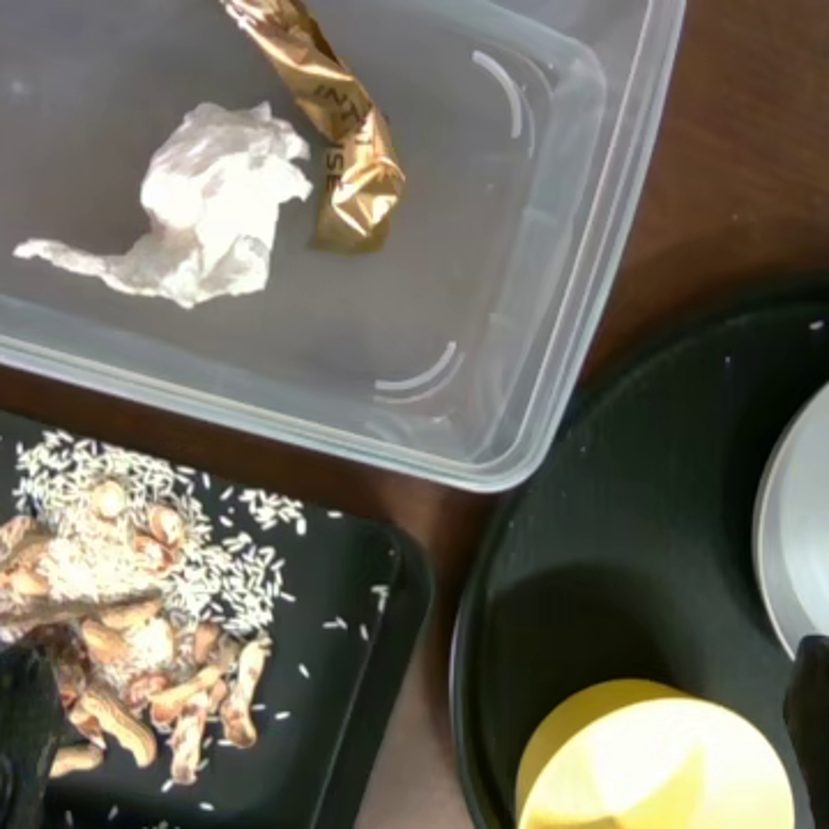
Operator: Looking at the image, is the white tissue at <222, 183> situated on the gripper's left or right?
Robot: left
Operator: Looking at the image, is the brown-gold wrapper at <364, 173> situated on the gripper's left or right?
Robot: left
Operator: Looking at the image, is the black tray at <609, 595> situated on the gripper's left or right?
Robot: right
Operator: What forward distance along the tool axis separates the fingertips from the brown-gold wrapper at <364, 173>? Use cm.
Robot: about 22.6 cm
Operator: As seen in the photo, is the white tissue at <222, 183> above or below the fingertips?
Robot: above
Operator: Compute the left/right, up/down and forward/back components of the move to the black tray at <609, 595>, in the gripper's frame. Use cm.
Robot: 8.3 cm right, 15.5 cm down and 20.5 cm forward
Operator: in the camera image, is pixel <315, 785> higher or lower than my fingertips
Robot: lower
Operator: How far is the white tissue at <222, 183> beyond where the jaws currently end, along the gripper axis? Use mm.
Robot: about 199 mm
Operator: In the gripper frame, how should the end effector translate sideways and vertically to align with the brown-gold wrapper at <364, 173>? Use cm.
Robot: 2.5 cm left and 3.0 cm up
